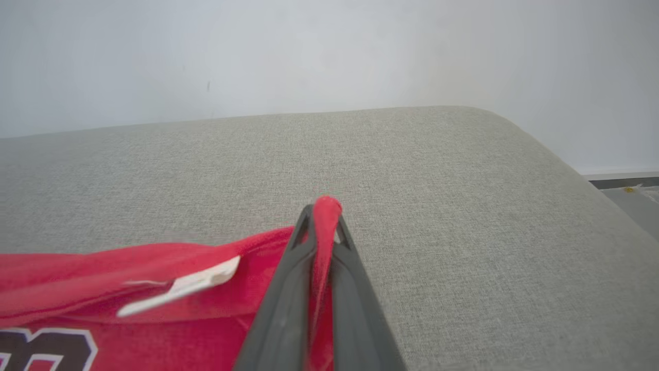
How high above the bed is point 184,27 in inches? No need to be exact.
Approx. 3 inches.

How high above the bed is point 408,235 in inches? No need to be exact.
Approx. 0 inches.

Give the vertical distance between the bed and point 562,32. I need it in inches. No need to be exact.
Approx. 3 inches.

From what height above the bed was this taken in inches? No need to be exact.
Approx. 6 inches.

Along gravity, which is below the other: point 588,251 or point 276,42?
Point 588,251.

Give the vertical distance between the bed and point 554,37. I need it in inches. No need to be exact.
Approx. 3 inches.

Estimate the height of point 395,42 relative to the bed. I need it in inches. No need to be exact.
Approx. 2 inches.

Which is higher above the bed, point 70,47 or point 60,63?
Point 70,47.

